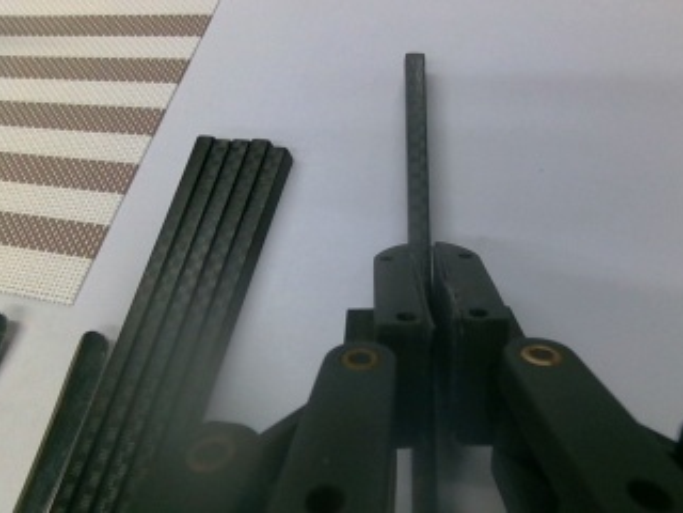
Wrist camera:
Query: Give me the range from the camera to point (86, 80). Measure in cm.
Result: I'd estimate 18.3 cm.
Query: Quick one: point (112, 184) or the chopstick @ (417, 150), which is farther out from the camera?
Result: Point (112, 184) is farther.
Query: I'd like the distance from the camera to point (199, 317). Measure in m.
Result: The camera is 0.123 m from point (199, 317).
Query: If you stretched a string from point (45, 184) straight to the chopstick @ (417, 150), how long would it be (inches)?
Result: Roughly 5.0 in.
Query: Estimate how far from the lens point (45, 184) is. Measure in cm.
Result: Looks like 16.5 cm.
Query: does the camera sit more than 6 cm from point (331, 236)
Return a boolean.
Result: True
